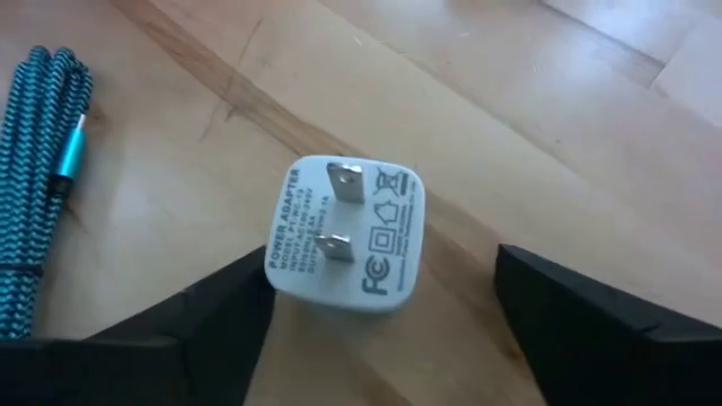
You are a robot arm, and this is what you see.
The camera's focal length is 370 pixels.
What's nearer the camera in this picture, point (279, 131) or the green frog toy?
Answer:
Not in this picture
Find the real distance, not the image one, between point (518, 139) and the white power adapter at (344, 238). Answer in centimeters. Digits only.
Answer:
8
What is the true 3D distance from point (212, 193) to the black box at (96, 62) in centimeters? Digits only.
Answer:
No black box visible
